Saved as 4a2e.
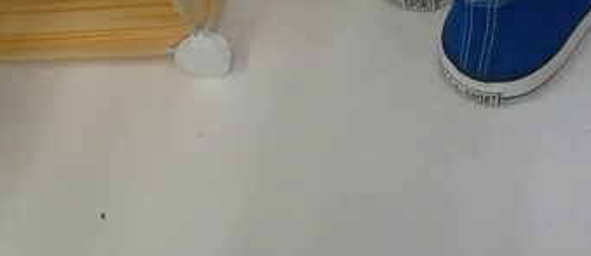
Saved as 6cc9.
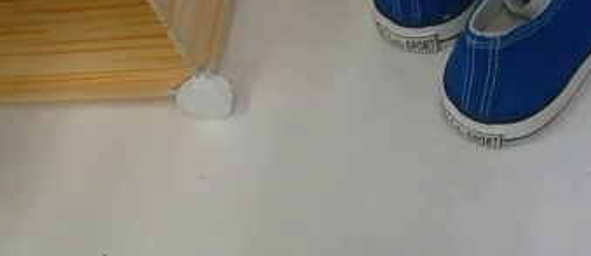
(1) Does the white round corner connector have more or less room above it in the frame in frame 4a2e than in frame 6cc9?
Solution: less
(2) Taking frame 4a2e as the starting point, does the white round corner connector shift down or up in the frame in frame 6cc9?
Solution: down
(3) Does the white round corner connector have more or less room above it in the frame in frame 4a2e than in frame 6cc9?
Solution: less
